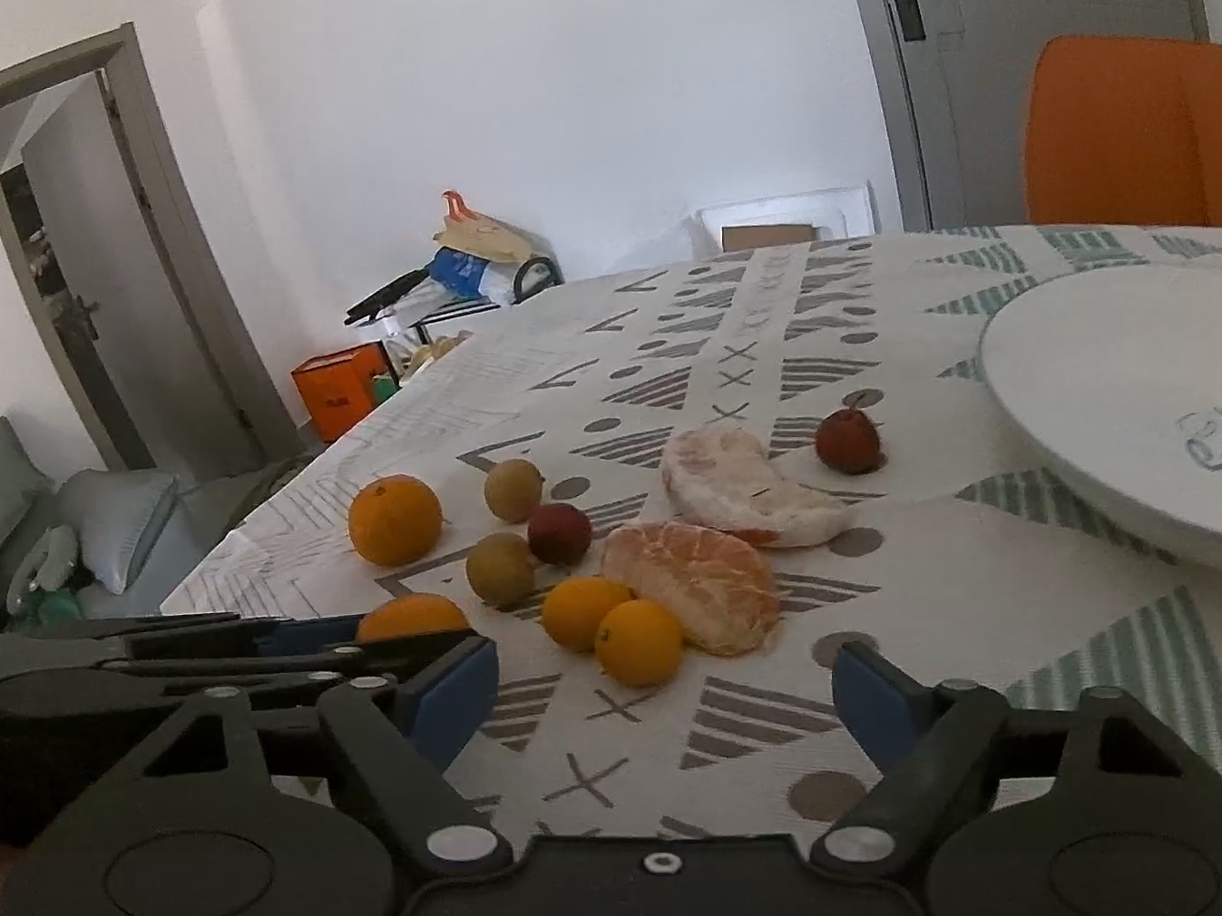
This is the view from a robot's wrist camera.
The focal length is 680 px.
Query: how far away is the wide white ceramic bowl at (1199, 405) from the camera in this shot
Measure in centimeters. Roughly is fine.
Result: 21 cm
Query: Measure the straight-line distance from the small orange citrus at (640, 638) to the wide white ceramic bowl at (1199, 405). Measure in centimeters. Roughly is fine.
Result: 24 cm
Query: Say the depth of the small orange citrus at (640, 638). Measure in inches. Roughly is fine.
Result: 7 in
